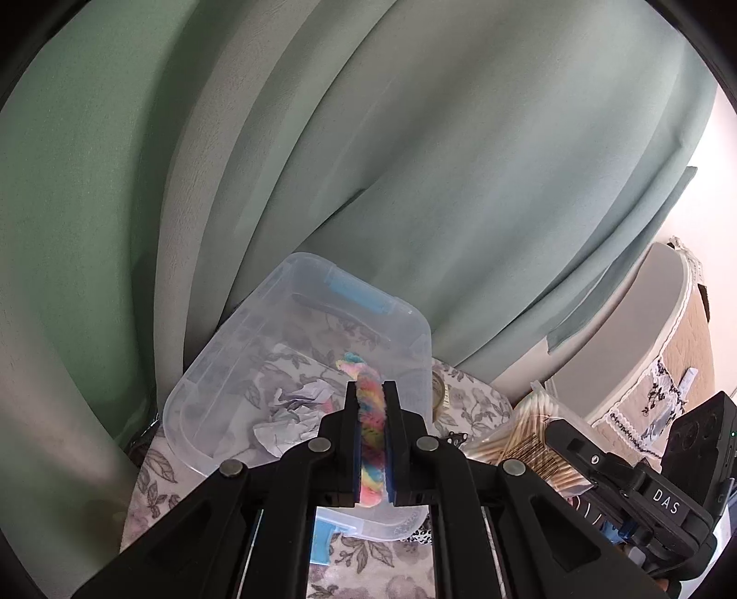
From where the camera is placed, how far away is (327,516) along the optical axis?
0.150 meters

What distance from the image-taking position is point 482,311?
1.556ft

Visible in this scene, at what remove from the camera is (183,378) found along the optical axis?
16.8 centimetres

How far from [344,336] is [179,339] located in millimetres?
241

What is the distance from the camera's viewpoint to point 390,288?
0.478 meters

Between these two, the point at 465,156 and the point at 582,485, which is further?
the point at 465,156

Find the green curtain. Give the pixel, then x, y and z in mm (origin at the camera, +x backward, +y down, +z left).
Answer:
(414, 161), at (-322, -200, -61)

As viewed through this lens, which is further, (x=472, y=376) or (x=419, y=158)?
(x=472, y=376)

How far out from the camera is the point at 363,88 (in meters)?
0.260

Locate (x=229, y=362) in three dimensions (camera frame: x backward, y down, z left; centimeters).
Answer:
(-24.5, 4.3, 13.0)

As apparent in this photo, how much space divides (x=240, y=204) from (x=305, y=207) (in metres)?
0.111

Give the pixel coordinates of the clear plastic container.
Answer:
(295, 331)

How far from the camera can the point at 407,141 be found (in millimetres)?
325

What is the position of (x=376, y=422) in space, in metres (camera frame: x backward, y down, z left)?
(-0.096, 0.037, -0.003)

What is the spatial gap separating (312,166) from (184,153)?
0.652ft

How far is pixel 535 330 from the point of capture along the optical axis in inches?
19.60

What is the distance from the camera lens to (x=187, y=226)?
7.47 inches

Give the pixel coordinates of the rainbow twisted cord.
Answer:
(371, 433)

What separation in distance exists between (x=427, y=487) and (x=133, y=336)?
1.436 ft

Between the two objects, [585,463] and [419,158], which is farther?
[419,158]
